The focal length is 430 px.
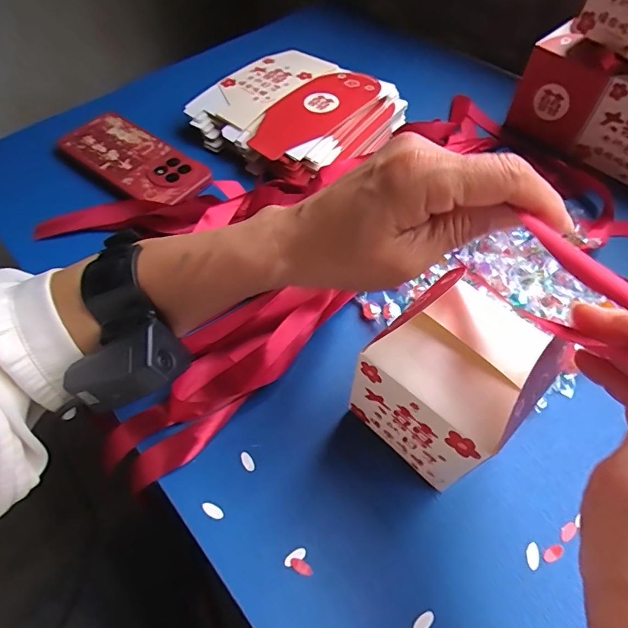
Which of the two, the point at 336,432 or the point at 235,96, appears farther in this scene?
the point at 235,96

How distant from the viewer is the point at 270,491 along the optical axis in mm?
267

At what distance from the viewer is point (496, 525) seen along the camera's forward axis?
262mm

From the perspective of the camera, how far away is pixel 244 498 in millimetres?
264

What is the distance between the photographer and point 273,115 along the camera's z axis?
433 mm

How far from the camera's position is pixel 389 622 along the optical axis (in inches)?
9.15

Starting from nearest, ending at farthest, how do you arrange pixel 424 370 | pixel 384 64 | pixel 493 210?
pixel 493 210 < pixel 424 370 < pixel 384 64

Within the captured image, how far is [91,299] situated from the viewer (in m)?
0.23

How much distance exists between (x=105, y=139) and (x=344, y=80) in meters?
0.27

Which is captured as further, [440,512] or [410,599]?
[440,512]

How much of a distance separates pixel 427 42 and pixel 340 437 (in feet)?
2.11

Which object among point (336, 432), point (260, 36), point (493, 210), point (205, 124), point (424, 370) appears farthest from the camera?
point (260, 36)

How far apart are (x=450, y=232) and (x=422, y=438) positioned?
11.7 cm

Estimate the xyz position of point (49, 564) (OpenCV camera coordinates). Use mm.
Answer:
(-263, 249, 419)

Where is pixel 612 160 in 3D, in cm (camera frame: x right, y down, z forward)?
(29.9, -15.5, 43.3)

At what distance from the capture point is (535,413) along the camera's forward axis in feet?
0.98

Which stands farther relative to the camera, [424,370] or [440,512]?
[440,512]

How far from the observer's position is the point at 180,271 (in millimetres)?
218

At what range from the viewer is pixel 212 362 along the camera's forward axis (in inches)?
12.42

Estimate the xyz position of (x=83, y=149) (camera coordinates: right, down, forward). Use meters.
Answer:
(-0.239, -0.170, 0.432)

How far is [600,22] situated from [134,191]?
1.500 ft

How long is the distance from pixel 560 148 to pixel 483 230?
37.1 centimetres

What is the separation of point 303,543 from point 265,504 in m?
0.03
